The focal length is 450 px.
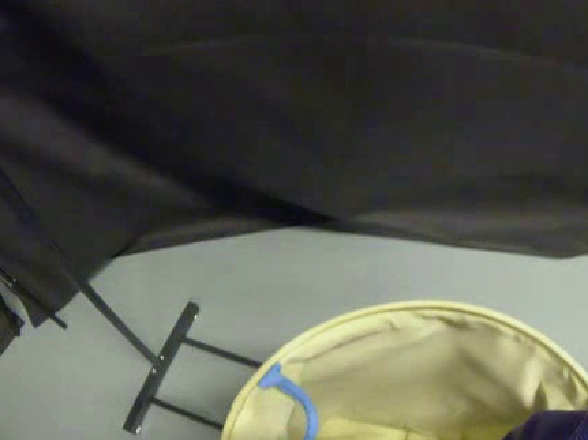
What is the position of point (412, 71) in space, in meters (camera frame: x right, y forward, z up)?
(0.165, 0.608, 0.262)

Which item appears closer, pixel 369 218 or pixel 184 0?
pixel 184 0

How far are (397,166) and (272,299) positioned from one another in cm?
39.4

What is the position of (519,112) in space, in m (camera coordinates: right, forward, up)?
(0.359, 0.643, 0.224)

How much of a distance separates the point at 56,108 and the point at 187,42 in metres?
0.263

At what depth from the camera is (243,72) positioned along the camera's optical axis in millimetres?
633

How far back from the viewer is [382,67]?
60.9cm

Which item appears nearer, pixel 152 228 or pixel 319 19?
pixel 319 19

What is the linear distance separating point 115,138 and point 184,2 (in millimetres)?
306

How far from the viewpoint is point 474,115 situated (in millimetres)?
661

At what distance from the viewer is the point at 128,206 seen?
88.3 centimetres

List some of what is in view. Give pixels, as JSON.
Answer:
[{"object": "round beige laundry hamper", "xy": [435, 363]}, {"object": "blue loop handle", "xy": [283, 422]}]

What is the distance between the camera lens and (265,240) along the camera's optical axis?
0.997m

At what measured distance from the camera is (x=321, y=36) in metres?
0.578

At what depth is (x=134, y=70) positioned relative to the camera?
0.619m

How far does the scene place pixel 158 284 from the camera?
37.26 inches

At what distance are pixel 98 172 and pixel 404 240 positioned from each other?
0.673m

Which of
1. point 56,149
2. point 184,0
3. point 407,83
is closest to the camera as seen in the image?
point 184,0
